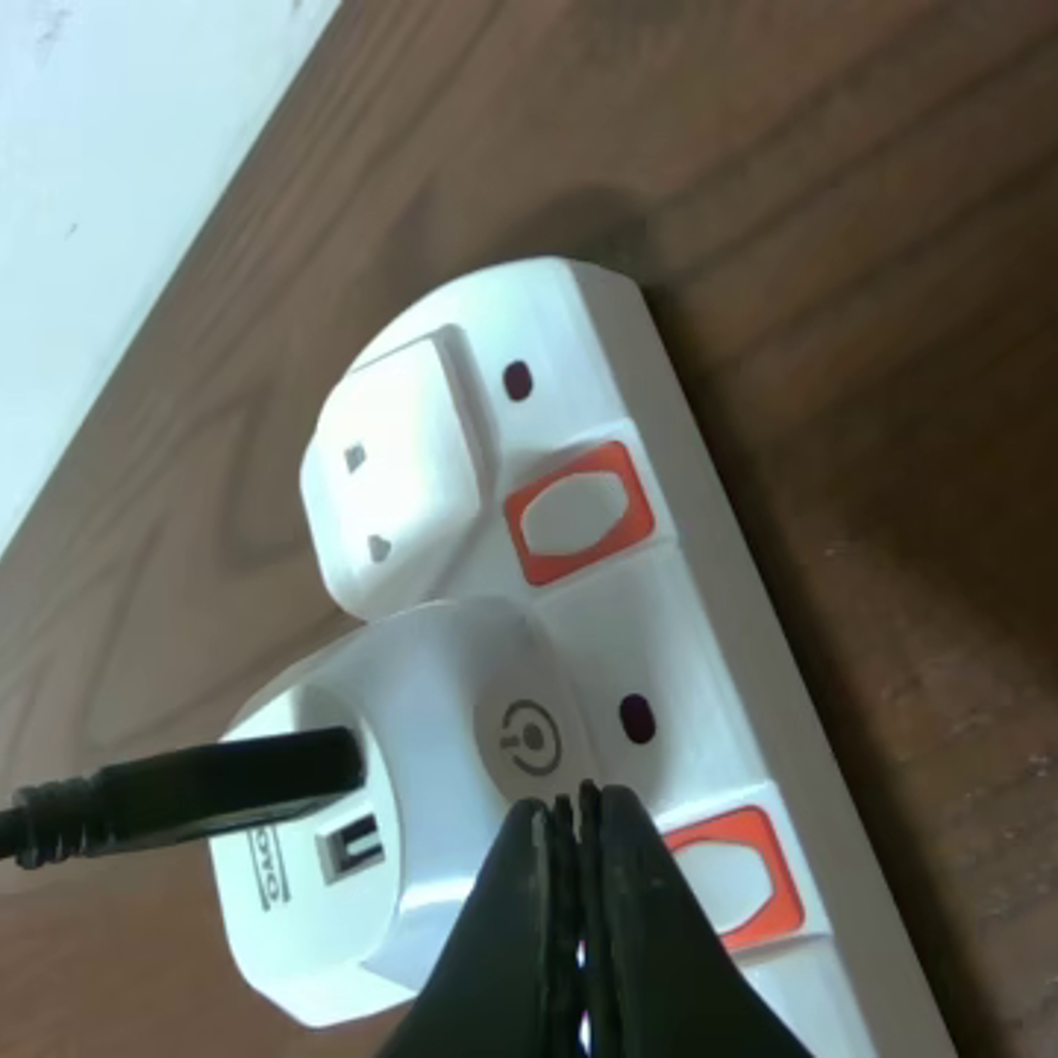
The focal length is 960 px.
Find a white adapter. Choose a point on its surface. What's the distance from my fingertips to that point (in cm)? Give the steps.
Where the fingertips would meet: pixel (541, 874), depth ≈ 9.5 cm
White adapter: pixel (568, 656), depth ≈ 13.8 cm
Ahead = object depth - fingertip depth = 13.8 - 9.5 = 4.3 cm
Right of the fingertips ≈ 0.4 cm
Down from the fingertips ≈ -1.6 cm
Distance = √(ahead² + right² + down²) = √(4.3² + 0.4² + (-1.6)²) = 4.6 cm
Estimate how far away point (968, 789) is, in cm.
12.3
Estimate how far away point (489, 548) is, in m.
0.150
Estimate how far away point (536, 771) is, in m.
0.116
